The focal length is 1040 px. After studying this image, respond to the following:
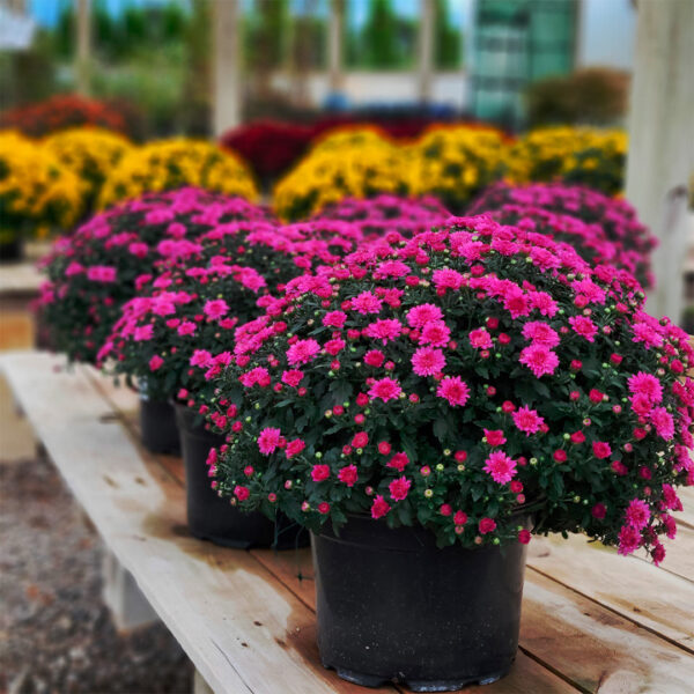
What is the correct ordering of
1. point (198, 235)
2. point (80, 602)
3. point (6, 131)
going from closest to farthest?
point (198, 235), point (80, 602), point (6, 131)

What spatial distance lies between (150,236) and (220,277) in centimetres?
68

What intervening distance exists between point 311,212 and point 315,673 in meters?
3.68

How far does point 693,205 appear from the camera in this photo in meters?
8.06

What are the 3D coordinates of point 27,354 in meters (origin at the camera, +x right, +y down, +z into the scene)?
(-1.24, 0.03, 4.03)

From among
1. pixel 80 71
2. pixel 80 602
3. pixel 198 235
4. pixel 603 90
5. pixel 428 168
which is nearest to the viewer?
pixel 198 235

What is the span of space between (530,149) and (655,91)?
193 centimetres

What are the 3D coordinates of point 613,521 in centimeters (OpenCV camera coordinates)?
(38, 25, 150)

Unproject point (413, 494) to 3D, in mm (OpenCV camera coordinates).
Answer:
(91, 202, 1431)

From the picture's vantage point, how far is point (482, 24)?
2381 cm

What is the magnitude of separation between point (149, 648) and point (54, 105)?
30.3 feet

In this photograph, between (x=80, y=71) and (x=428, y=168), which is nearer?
(x=428, y=168)

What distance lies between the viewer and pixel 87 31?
661 inches

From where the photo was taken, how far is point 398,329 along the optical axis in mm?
1497

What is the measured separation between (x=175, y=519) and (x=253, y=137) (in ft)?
26.3

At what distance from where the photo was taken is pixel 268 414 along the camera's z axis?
5.16 ft

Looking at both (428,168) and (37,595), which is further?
(428,168)

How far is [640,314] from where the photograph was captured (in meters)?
1.60

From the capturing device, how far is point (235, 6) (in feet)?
25.8

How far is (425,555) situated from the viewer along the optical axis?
1509mm

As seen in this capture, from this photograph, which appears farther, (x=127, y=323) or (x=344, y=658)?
(x=127, y=323)

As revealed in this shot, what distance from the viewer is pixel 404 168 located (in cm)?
555

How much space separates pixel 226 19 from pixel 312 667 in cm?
694
